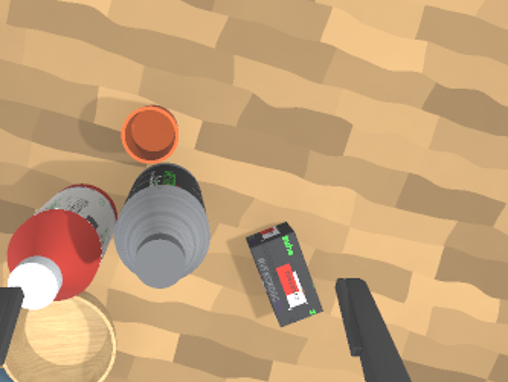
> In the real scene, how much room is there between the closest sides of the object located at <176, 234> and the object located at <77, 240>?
approx. 1.5 centimeters
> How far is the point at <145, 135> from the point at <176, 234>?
approx. 17.1 centimeters
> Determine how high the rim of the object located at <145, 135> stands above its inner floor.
approx. 5.9 centimeters
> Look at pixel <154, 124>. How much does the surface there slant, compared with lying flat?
approx. 0°
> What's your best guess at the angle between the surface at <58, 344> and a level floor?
approx. 0°
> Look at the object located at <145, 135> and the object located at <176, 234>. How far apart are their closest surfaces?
approx. 0.9 centimeters
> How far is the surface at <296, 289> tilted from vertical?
approx. 90°
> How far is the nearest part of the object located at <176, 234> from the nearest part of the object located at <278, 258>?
approx. 5.2 centimeters
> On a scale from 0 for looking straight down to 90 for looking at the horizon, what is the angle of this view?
approx. 14°
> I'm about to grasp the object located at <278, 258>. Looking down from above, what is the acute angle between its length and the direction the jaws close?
approx. 71°
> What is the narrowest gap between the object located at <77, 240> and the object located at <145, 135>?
approx. 5.1 centimeters
